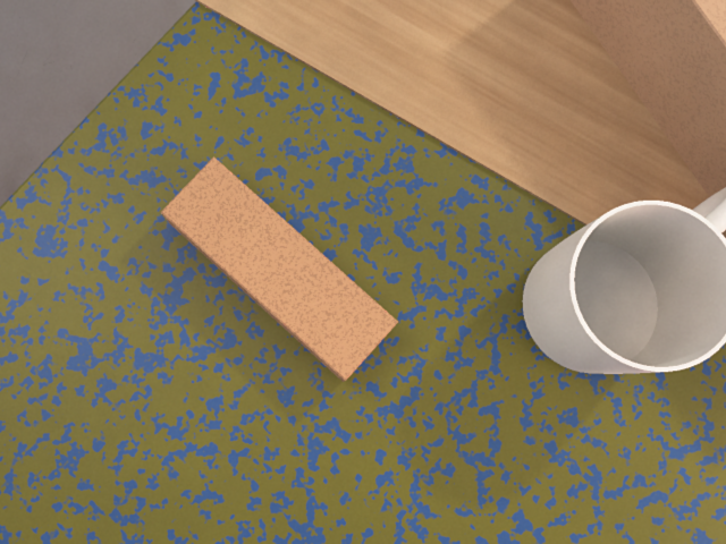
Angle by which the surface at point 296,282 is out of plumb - 90°
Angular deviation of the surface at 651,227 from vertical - 0°
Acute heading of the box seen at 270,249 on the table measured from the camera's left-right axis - 42°
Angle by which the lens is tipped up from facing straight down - 9°
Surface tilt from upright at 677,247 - 1°
